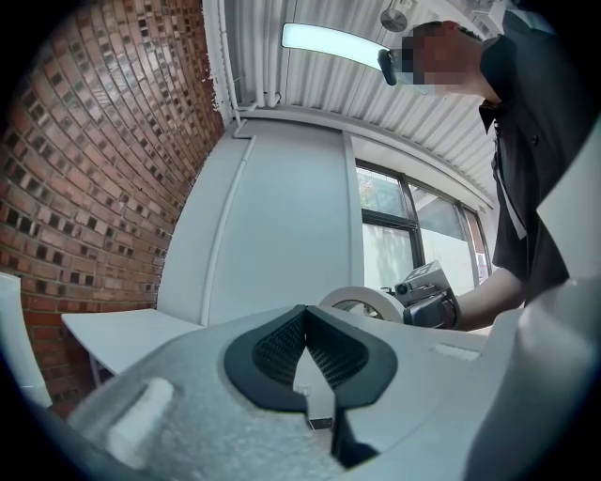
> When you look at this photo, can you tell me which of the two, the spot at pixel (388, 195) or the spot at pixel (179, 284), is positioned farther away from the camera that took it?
The spot at pixel (388, 195), by depth.
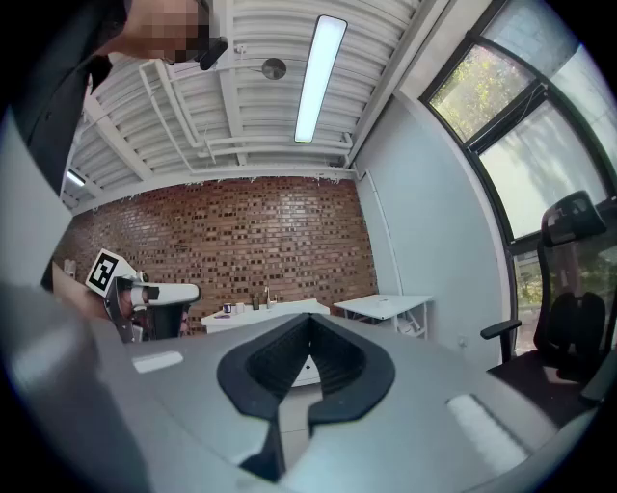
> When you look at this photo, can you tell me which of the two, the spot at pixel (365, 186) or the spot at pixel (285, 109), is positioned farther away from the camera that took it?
The spot at pixel (365, 186), by depth.
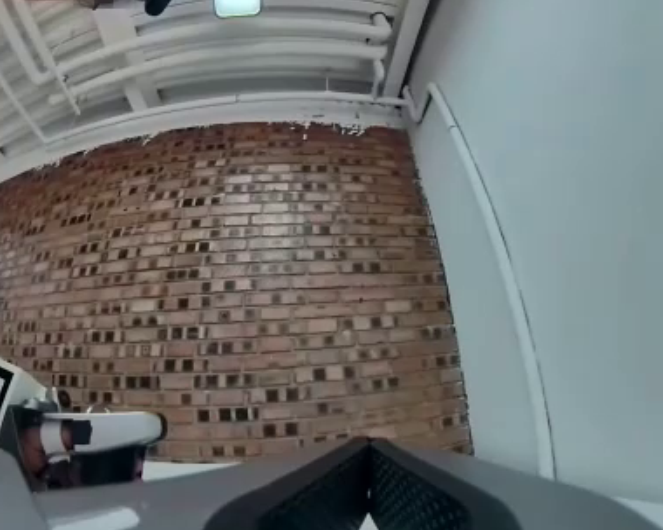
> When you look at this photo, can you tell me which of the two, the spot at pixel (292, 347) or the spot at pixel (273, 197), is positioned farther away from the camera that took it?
The spot at pixel (273, 197), by depth.
